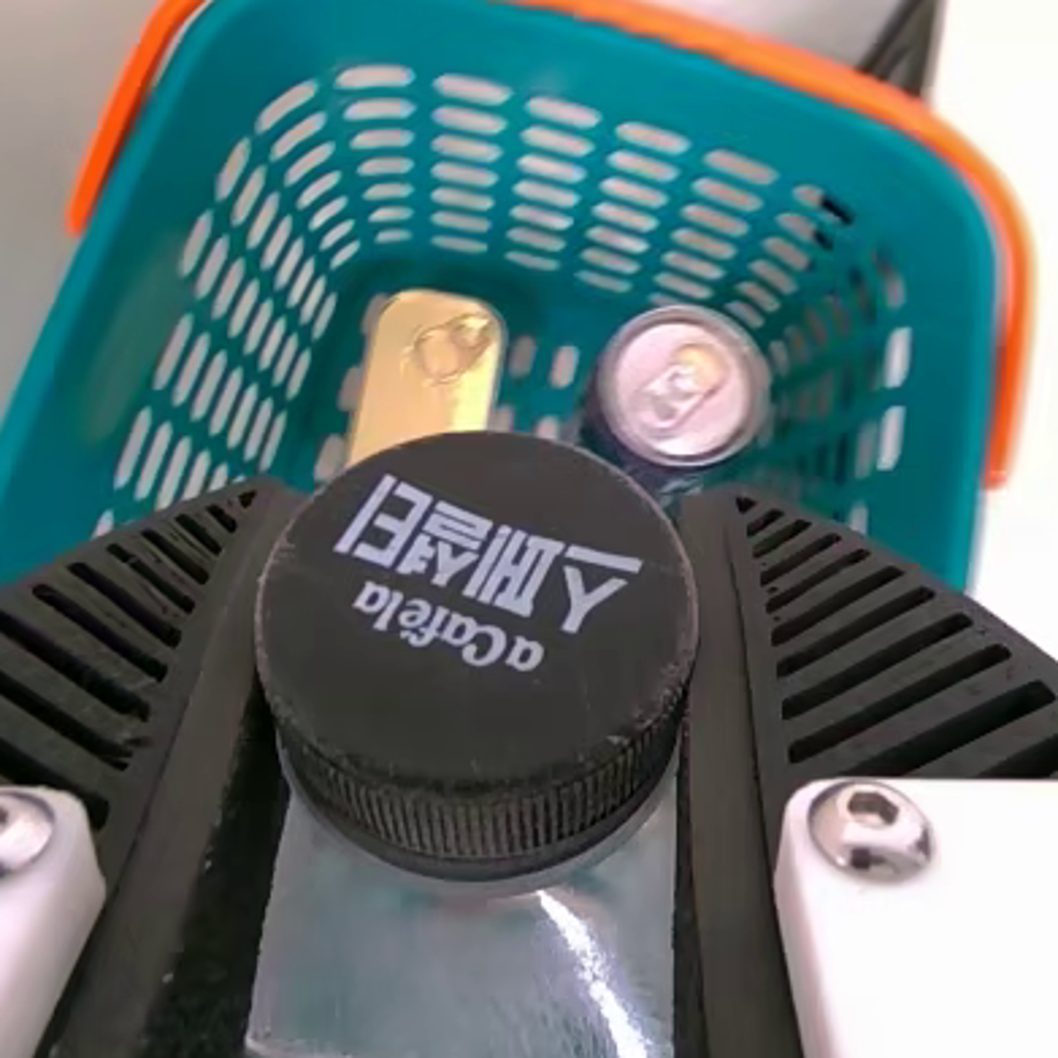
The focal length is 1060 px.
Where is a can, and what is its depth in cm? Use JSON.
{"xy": [677, 385], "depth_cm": 34.7}
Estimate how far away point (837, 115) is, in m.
0.349
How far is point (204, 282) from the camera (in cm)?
35.0
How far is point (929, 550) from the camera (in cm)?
29.9
